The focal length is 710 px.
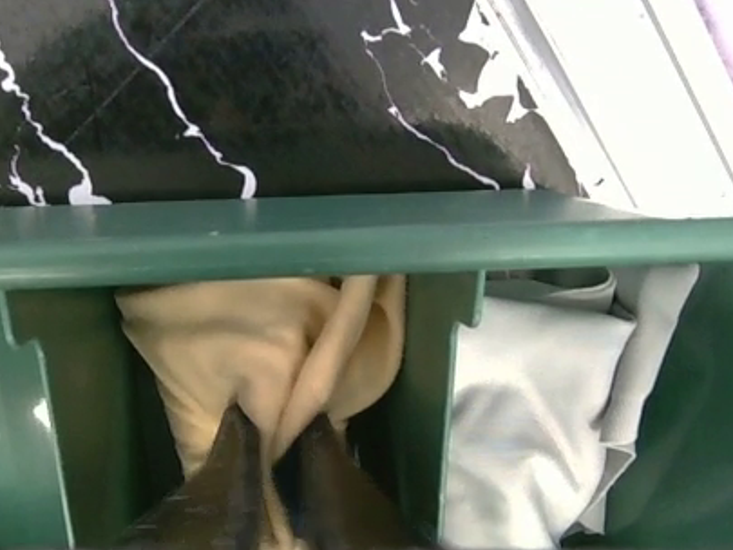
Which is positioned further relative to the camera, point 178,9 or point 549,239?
point 178,9

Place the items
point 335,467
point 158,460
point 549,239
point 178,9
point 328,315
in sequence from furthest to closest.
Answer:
point 158,460
point 178,9
point 328,315
point 335,467
point 549,239

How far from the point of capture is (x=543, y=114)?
0.167 metres

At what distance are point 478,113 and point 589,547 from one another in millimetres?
110

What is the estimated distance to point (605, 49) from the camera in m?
0.203

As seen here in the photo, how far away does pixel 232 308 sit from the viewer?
0.129 m

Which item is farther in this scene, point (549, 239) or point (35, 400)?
point (35, 400)

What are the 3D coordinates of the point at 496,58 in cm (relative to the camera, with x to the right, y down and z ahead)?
(2.8, -4.7, 16.2)

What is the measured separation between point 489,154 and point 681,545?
0.094m

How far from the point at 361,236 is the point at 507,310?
56 millimetres

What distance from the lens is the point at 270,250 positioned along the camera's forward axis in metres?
0.080

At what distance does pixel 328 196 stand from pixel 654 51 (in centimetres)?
10.9

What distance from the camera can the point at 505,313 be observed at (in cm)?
13.1

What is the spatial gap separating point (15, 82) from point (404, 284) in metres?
0.093

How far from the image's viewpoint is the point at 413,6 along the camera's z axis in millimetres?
157

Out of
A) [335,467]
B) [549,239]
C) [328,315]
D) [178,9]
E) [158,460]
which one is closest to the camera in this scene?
[549,239]

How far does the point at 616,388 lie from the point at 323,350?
55 mm

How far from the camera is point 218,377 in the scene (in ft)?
0.428

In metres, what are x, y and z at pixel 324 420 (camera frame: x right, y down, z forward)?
(-0.008, 0.027, 0.130)

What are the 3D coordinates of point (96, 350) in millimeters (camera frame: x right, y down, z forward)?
(-51, 14, 130)

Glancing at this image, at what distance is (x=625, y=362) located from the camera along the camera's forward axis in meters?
0.134

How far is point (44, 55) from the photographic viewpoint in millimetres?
146
